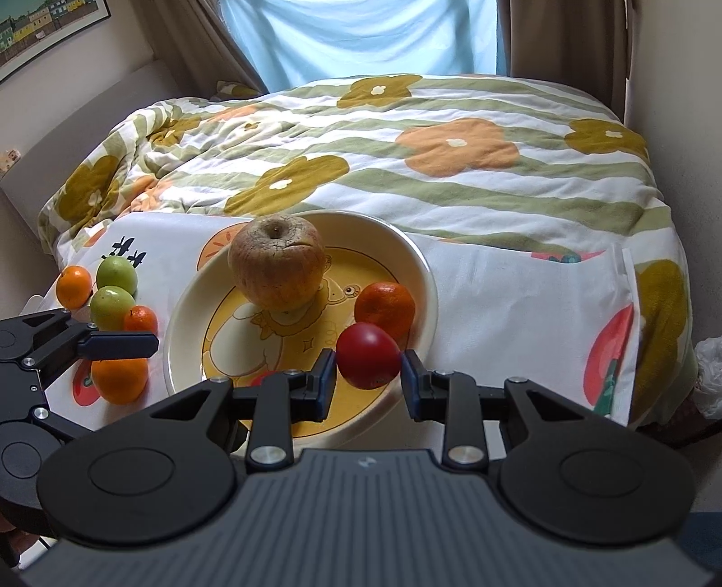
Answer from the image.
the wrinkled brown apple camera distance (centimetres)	20.8
